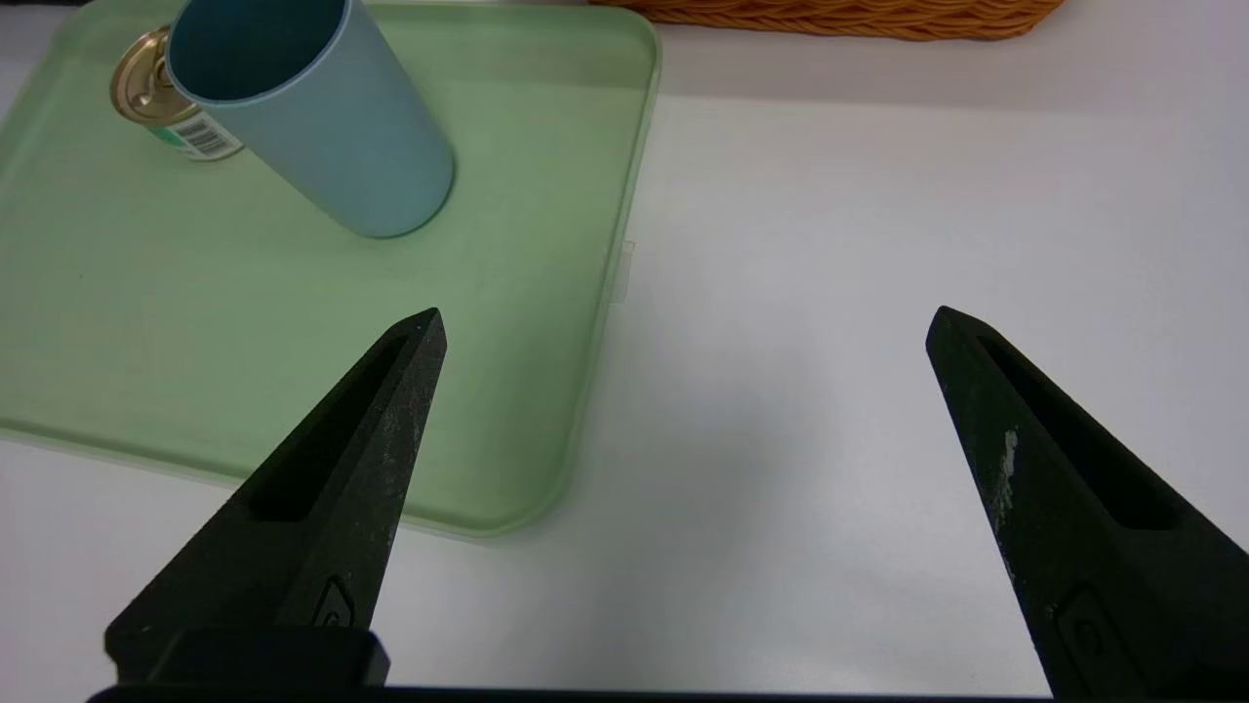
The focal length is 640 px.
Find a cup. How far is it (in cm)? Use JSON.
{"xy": [313, 118], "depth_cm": 22.6}
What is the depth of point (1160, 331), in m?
0.245
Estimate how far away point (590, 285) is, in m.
0.287
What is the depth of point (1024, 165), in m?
0.276
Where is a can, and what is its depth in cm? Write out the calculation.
Pixel: (161, 107)
Opposite edges: (129, 47), (200, 160)
Apparent span = sqrt((200 - 129)^2 + (160 - 47)^2) = 133 px
Physical span ≈ 6.7 cm
Depth = focal length * physical span / apparent span = 640 * 6.7 / 133 = 32.2 cm
